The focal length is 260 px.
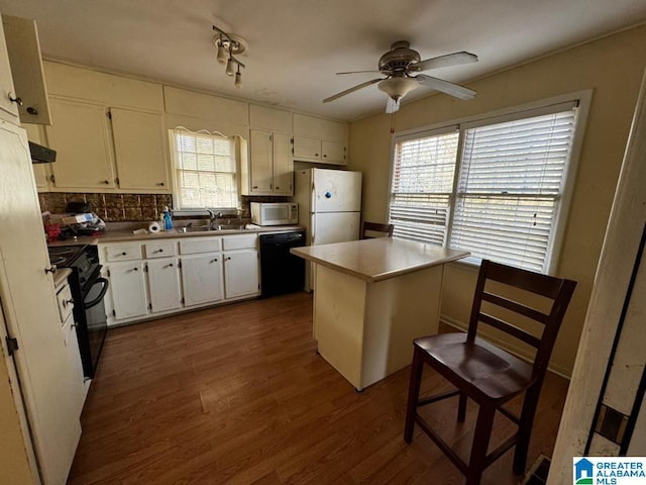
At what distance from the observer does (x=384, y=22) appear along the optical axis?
1.74m

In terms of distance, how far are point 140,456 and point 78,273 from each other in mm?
1185

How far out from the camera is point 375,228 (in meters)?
3.15

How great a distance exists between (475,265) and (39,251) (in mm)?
3145

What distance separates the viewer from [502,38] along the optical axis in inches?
73.6

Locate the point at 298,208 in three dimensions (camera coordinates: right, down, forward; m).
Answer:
(-0.35, -0.48, 3.69)

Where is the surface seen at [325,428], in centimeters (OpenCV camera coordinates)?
(2, 111, 157)

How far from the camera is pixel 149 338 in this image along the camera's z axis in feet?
8.00

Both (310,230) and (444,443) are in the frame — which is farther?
(310,230)

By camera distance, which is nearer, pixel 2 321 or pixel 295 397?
pixel 2 321

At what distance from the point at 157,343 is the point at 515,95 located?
383cm

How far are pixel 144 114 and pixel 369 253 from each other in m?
2.73

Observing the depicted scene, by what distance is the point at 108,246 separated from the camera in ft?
8.00

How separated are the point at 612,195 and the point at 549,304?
0.90 meters

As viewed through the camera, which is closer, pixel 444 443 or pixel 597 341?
pixel 597 341

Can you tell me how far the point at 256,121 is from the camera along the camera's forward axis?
3350 millimetres

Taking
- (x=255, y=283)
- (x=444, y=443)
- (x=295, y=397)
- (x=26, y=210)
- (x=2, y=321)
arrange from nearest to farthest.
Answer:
(x=2, y=321) → (x=26, y=210) → (x=444, y=443) → (x=295, y=397) → (x=255, y=283)

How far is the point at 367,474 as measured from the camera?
1320 mm

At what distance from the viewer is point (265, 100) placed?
10.7 feet

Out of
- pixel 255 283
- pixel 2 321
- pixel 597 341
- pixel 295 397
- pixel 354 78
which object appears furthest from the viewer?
pixel 255 283

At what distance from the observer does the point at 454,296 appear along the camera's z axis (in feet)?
9.22

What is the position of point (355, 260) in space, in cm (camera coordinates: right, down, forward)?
(22, 12, 179)

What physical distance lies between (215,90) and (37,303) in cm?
273
